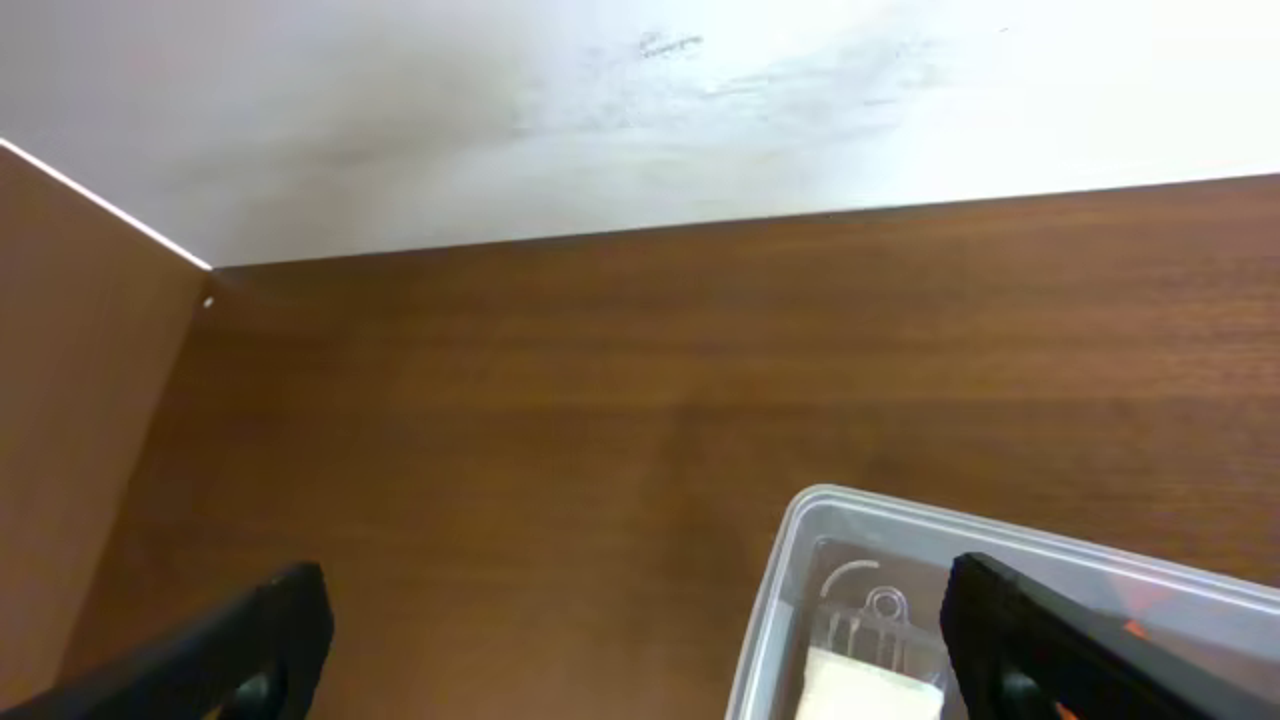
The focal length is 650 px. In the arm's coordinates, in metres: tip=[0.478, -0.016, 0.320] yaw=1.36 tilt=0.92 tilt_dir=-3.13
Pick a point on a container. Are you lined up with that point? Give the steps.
Container: at (869, 547)
Where the gripper would land if lowered vertically: (792, 646)
Error right in the image ≈ 0.050 m
Error up in the image ≈ 0.056 m
Image right, in the arm's axes = (cos(yaw), sin(yaw)) = (cos(1.36), sin(1.36)) = (0.209, 0.978)
Image up, in the arm's axes = (-sin(yaw), cos(yaw)) = (-0.978, 0.209)
Move = error right × image right + error up × image up = 0.050 × (0.209, 0.978) + 0.056 × (-0.978, 0.209) = (-0.044, 0.061) m
Goal = tip + move = (0.478, -0.016) + (-0.044, 0.061) = (0.434, 0.045) m
Length of the move = √((-0.044)² + 0.061²) = 0.075 m
Lined up (within 0.02 m)? 0.075 ≥ 0.02, so no
